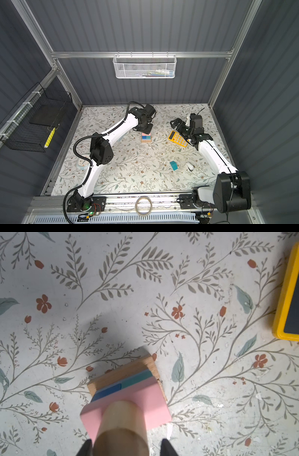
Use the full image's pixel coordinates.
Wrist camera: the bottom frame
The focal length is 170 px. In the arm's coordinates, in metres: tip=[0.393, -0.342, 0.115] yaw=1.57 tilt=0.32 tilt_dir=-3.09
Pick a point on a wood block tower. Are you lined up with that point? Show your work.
Wood block tower: pixel (155, 408)
Going straight down, the gripper lands at: (124, 450)
Offset right in the image ≈ 0.022 m
Offset up in the image ≈ 0.013 m
Image right, in the arm's axes = (cos(yaw), sin(yaw)) = (cos(1.57), sin(1.57)) = (0.001, 1.000)
Image up, in the arm's axes = (-sin(yaw), cos(yaw)) = (-1.000, 0.001)
Move = offset right × image right + offset up × image up = 0.022 × (0.001, 1.000) + 0.013 × (-1.000, 0.001) = (-0.013, 0.022) m
New position = tip + move = (0.393, -0.342) + (-0.013, 0.022) = (0.380, -0.320) m
Distance to move = √((-0.013)² + 0.022²) = 0.026 m
Lined up (within 0.02 m)? 0.026 ≥ 0.02, so no
